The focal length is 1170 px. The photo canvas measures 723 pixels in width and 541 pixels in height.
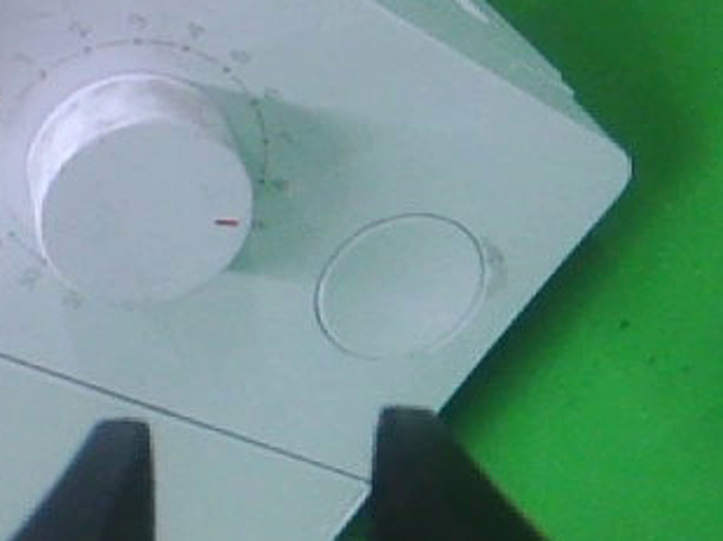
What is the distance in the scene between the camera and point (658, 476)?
228 mm

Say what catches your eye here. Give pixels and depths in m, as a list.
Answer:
- round button (401, 286): 0.233 m

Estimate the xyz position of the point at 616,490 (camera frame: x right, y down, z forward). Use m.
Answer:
(0.048, 0.042, 0.234)

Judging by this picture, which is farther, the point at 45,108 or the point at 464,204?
the point at 464,204

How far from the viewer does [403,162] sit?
217 millimetres

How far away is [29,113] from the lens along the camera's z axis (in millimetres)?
190

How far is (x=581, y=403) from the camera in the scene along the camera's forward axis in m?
0.25

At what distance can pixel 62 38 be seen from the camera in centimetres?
18.4

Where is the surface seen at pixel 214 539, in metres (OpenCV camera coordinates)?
(-0.033, 0.059, 0.261)

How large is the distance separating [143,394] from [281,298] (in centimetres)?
3.4

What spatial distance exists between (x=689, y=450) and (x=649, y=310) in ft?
0.10

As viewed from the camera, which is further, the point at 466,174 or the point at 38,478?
the point at 466,174

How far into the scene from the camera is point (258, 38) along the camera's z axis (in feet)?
0.64

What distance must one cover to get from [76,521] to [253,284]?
0.13 metres

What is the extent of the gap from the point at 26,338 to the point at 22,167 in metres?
0.04

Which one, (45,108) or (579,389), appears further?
(579,389)

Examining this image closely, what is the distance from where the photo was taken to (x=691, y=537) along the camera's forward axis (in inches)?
8.58

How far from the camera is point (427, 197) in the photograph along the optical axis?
0.22m
